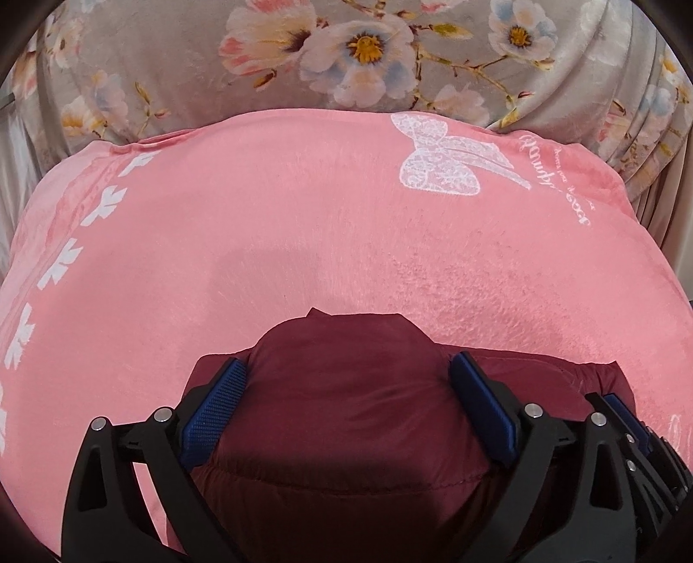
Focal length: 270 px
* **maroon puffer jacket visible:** Yes
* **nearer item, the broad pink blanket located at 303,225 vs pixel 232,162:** broad pink blanket located at 303,225
